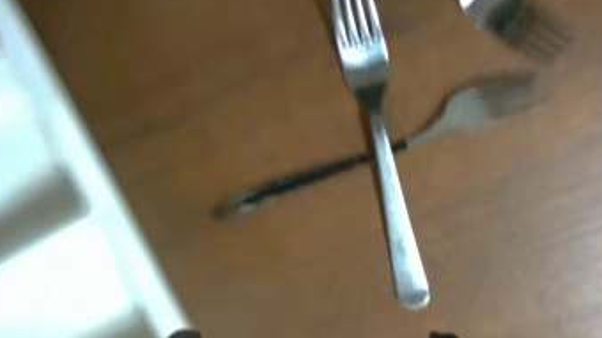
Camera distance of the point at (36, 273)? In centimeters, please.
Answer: 37.3
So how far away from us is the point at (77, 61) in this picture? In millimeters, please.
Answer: 347
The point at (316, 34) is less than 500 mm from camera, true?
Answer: yep
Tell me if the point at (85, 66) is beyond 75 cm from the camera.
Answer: nope
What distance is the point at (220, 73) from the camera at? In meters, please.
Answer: 0.336
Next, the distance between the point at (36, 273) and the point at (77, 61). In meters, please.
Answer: 0.139
